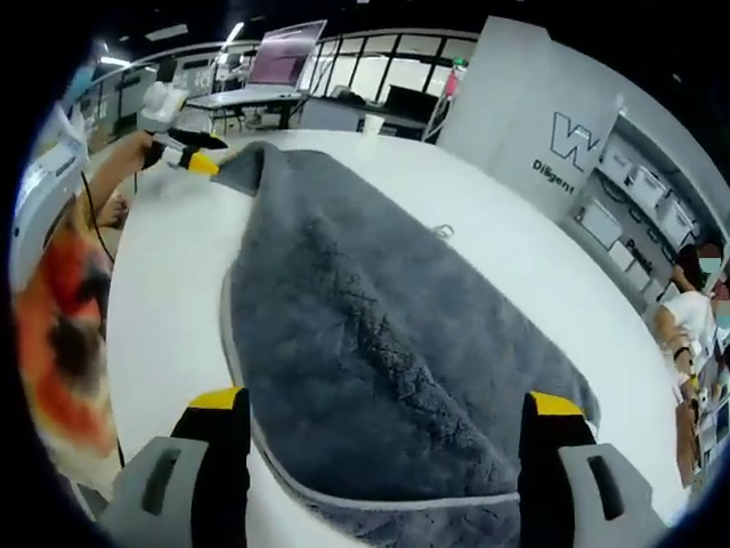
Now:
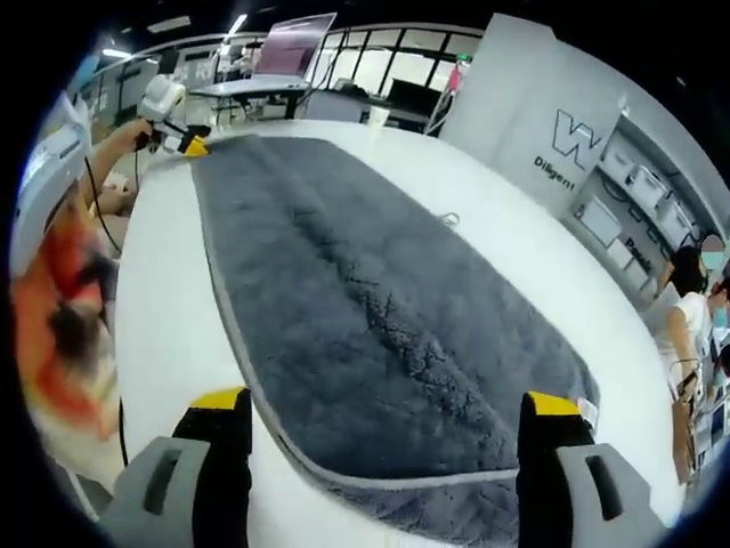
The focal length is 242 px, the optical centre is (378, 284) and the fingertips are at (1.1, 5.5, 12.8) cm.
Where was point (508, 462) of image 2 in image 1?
[498, 488]
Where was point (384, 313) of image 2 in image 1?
[378, 331]
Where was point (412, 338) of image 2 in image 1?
[404, 359]
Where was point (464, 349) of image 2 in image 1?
[456, 373]
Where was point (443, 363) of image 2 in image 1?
[433, 388]
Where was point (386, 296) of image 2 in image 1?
[382, 313]
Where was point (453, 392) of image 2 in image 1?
[443, 418]
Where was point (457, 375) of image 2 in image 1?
[448, 401]
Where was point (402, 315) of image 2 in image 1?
[395, 334]
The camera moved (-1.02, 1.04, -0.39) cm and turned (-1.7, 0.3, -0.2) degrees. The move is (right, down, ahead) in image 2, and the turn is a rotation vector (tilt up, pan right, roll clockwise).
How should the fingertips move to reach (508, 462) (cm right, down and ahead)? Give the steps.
In image 1: (498, 488)
Lens distortion: noticeable, but triangulation still works here
With the camera's turn undone = (498, 488) rotated by (1.7, -0.3, 0.2) degrees = (493, 476)
Parallax in x = 493 - 508 = -15 px
Pixels from centre = 493 - 378 = 115 px
Depth = (focal length * move right - pixels from centre * move ahead) / parallax = (242 * (-1.02) - 115 * (-0.39)) / (-15) = (-246.84 - (-44.85)) / (-15) = -201.99 / (-15) = 13.5 cm
Right of the camera: about 10.6 cm
Down from the camera: about 14.6 cm
From the fingertips = (right, down, depth) - fingertips = (10.6, 14.6, 13.5) - (1.1, 5.5, 12.8) = (9.5, 9.1, 0.7) cm
Between the fingers? no
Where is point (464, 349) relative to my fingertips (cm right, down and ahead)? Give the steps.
In image 1: (456, 373)
Lens distortion: too large to triangulate
Estimated depth: about 19.4 cm
Right of the camera: about 7.4 cm
Down from the camera: about 5.6 cm
From the fingertips = (right, down, depth) - fingertips = (7.4, 5.6, 19.4) - (1.1, 5.5, 12.8) = (6.3, 0.1, 6.6) cm
Between the fingers? no
